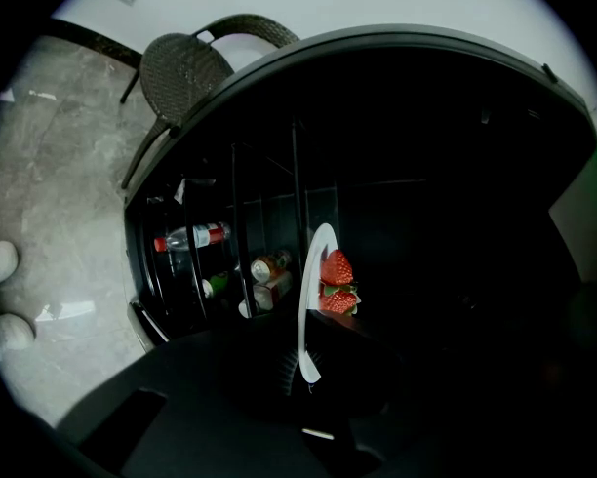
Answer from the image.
what is distance of the fridge @ (428, 185) to the camera
A) 250 mm
B) 76 mm
C) 137 mm
A
Please report the distance between the lens and the spot at (181, 242).
A) 150 mm
B) 228 mm
C) 348 mm
D) 529 mm
C
How far from the camera would you say the spot at (348, 233) is?
A) 329 mm
B) 515 mm
A
Find the depth of the spot at (208, 293).
A) 208 mm
B) 377 mm
B
